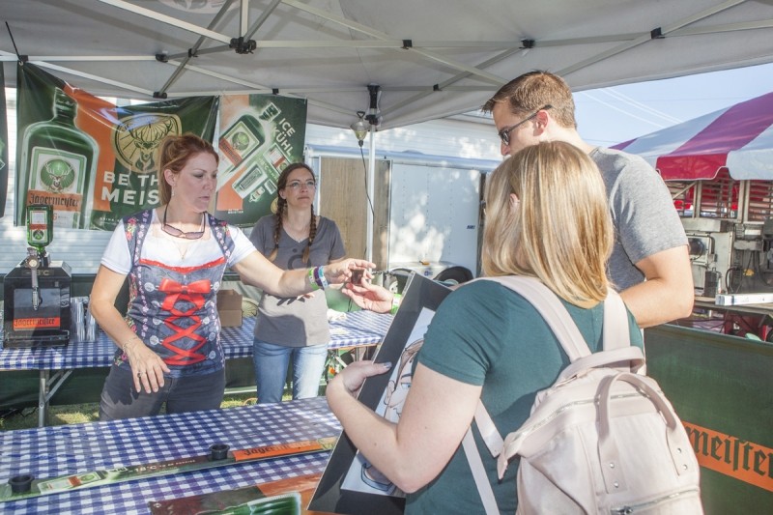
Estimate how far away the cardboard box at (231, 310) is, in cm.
477.0
